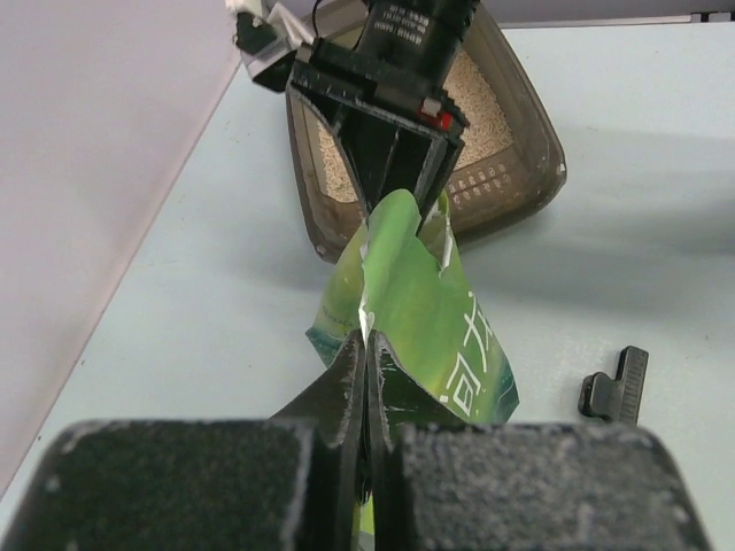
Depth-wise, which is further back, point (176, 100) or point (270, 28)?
point (176, 100)

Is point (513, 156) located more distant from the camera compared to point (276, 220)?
No.

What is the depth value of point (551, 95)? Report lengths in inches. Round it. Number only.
21

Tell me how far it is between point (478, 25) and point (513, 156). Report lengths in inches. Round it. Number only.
8

